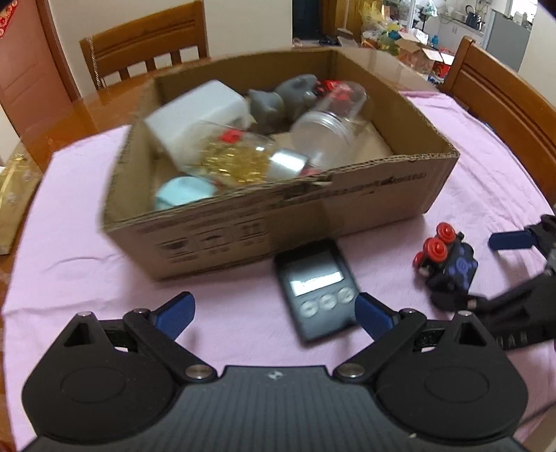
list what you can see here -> A brown box of mixed items, a small black rectangular object, a black and red object, black gripper fingers, a table with a pale pink cover, and wooden chairs.
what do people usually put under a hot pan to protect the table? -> A trivet or heatproof mat
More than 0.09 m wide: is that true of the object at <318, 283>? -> No
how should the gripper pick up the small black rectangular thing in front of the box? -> Close the fingers gently on its two long sides, then lift straight up so it clears the box.
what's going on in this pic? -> A black gripper reaches over a pale pink covered table toward a small black object, with an open box of assorted items behind it and another black gripper holding a black and red object on the right.
